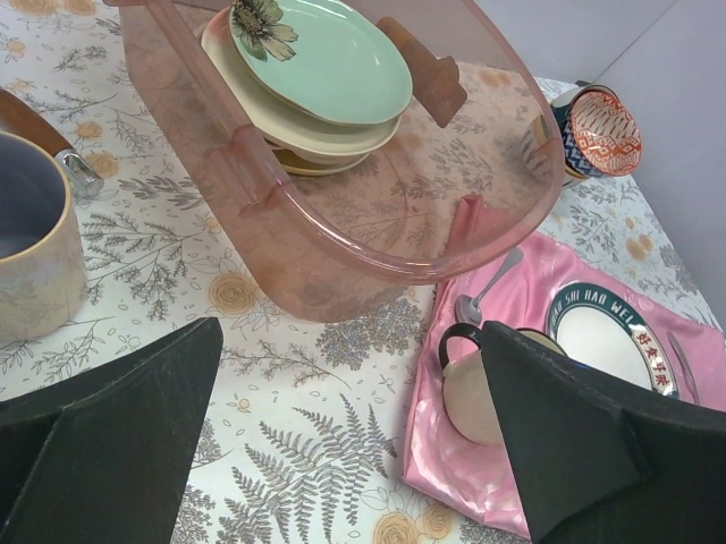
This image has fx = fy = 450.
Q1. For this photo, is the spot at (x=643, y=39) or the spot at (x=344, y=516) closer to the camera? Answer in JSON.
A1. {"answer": "spot at (x=344, y=516)"}

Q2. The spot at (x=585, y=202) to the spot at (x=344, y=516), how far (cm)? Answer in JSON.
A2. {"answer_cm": 57.6}

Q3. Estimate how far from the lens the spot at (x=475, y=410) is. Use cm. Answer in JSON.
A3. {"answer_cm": 37.2}

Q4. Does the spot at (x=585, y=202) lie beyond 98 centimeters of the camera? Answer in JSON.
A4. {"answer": false}

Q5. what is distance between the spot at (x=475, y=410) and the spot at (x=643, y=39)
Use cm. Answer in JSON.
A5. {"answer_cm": 80.2}

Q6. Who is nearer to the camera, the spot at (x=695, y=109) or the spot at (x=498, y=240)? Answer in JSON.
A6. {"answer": "spot at (x=498, y=240)"}

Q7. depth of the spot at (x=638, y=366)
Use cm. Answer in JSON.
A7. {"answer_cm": 53.7}

